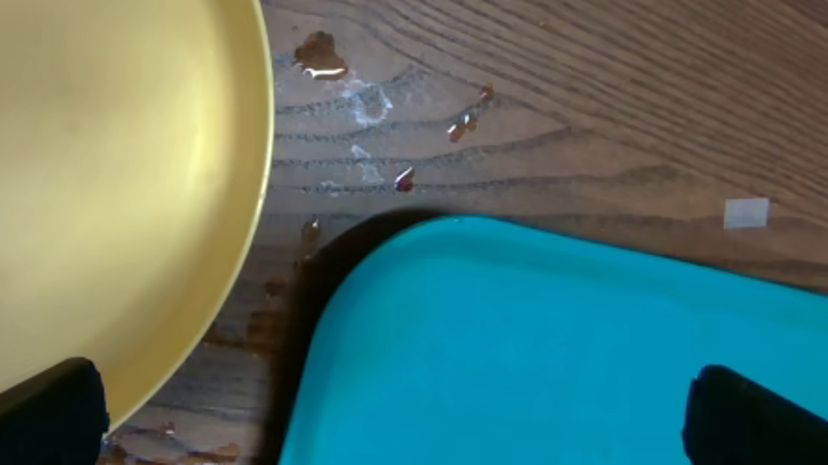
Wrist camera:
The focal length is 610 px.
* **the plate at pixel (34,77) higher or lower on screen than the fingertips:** higher
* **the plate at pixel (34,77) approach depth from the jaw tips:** 8 cm
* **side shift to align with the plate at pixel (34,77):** 9 cm to the left
